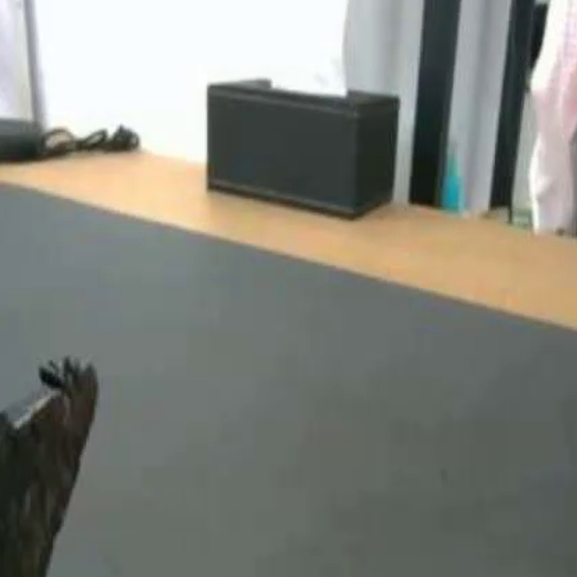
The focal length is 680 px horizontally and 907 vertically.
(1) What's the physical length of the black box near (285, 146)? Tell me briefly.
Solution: I'd guess 8.8 in.
